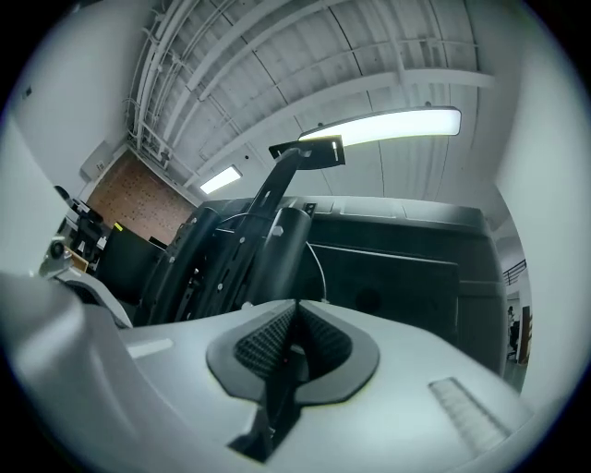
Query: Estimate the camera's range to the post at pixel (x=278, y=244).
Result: Around 0.16 metres.
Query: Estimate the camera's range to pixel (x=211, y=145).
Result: Around 1.70 metres.
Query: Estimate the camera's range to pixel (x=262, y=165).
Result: Around 1.87 metres.
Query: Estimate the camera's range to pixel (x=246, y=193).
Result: Around 2.57 metres.
